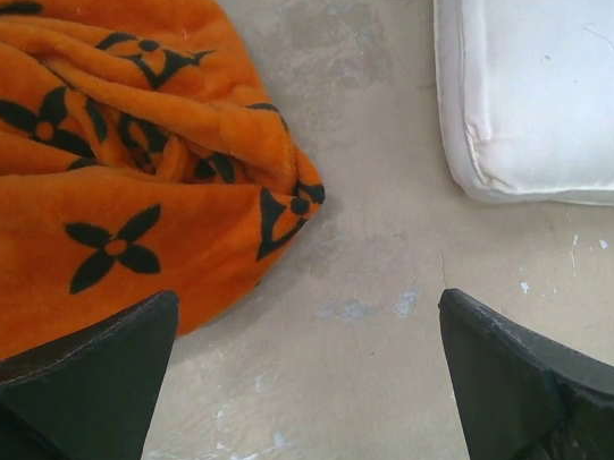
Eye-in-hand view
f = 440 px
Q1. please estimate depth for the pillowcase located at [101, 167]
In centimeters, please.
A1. around 22.3cm

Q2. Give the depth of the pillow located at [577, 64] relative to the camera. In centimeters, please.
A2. around 24.0cm

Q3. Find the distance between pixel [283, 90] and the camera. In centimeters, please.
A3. around 32.4cm

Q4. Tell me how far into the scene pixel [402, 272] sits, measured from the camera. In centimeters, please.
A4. around 30.2cm

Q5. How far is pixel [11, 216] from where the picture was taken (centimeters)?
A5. around 20.1cm

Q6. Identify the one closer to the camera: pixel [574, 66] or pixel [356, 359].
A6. pixel [574, 66]

